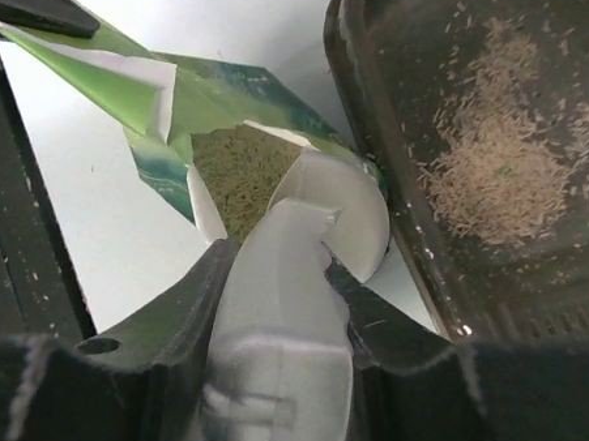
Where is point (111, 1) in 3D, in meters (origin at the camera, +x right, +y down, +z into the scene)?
(-0.194, -0.232, 0.520)

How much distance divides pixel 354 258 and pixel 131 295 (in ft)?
1.202

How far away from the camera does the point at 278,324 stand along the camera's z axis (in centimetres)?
8.7

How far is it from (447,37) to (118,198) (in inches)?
13.76

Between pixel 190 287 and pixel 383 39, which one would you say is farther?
pixel 383 39

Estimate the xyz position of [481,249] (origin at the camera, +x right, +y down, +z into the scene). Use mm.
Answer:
(153, 24, 428)

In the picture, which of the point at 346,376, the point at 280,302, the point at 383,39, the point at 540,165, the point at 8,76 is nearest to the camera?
the point at 346,376

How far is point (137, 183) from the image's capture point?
51.0cm

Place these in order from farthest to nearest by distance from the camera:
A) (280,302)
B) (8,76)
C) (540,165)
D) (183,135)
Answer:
(8,76) → (540,165) → (183,135) → (280,302)

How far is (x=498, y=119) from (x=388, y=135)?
125 millimetres

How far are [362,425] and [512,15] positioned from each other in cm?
44.6

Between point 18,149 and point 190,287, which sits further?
point 18,149

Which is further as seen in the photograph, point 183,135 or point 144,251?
point 144,251

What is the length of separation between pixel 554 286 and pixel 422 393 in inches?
16.45

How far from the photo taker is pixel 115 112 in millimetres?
186

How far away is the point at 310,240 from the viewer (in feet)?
0.443

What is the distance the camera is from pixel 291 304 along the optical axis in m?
0.095

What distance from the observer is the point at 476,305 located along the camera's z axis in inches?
14.23

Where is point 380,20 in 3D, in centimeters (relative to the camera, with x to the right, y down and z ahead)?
(7.6, -17.8, 44.5)

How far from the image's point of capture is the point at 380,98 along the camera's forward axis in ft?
1.166

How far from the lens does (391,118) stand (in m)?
0.357

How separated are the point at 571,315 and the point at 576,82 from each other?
0.189 m

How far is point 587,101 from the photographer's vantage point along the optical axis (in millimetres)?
408
